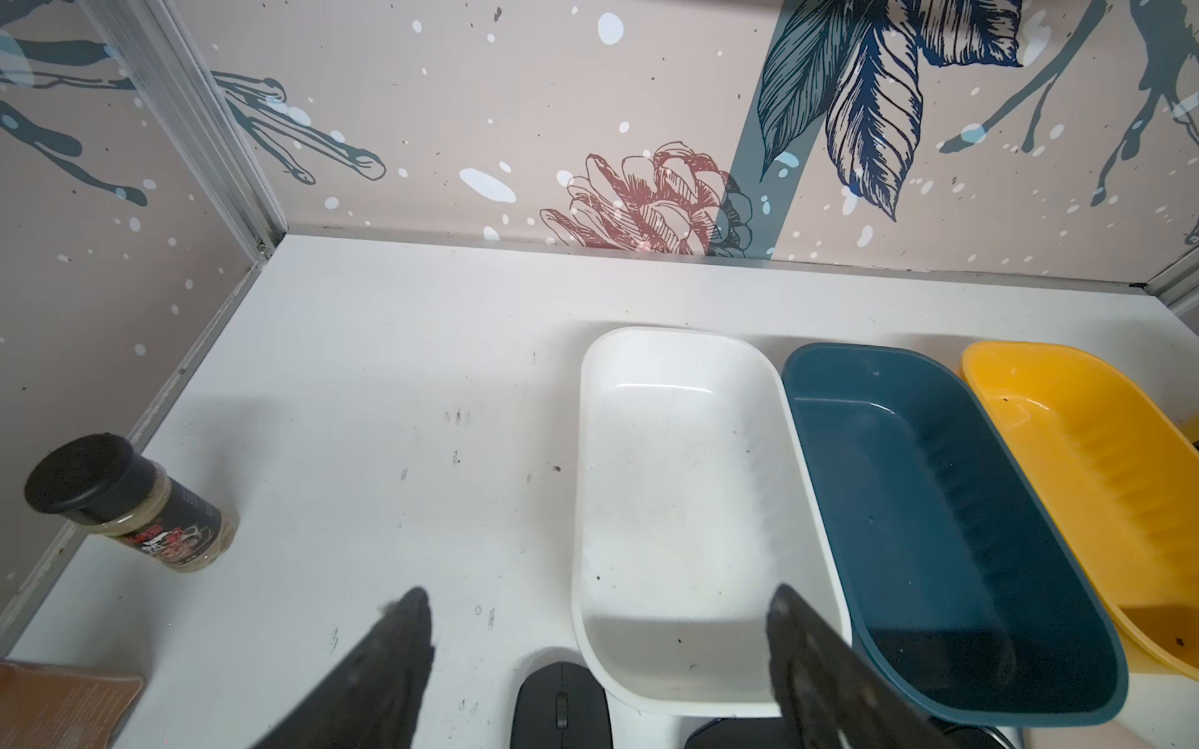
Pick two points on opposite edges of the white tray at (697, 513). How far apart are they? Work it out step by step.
Physical size ~ 24.8 cm
Edge pixels: (706, 715), (723, 336)
Size in pixels = sqrt((723 - 706)**2 + (715 - 336)**2) = 379 px
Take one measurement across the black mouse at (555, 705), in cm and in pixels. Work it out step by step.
Physical size ~ 5.3 cm
Edge pixels: (516, 705), (607, 705)
Size in pixels = 607 - 516 = 91 px
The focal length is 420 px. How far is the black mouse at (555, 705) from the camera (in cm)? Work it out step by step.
Distance = focal length * physical size / size in pixels = 420 * 5.3 / 91 = 24.5 cm
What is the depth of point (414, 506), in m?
0.322
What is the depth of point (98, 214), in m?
0.348
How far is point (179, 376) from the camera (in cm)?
42.1
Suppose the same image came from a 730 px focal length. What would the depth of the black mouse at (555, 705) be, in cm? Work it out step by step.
Distance = focal length * physical size / size in pixels = 730 * 5.3 / 91 = 42.5 cm
